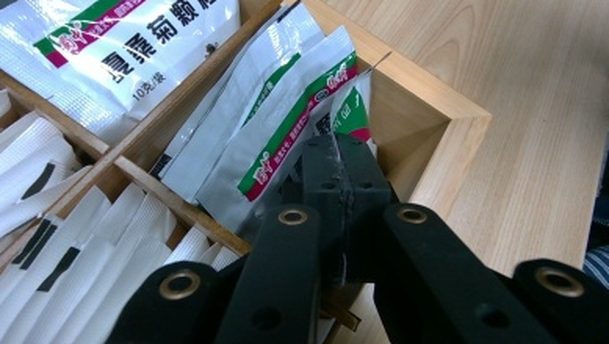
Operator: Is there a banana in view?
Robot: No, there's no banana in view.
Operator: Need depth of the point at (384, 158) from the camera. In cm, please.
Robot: 13.5
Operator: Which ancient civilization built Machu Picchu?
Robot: The Inca built Machu Picchu.
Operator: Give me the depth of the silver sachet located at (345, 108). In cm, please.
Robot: 11.2
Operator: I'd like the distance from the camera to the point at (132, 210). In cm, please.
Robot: 8.2
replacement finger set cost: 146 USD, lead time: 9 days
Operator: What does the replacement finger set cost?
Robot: The replacement finger set costs 146 USD.
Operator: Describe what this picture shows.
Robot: A black gripper is reaching into a divided wooden box filled with white and silver packets, on a wood-grain surface.
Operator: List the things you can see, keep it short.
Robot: Wooden divided box, sachets, white packets, black gripper, wood-grain surface
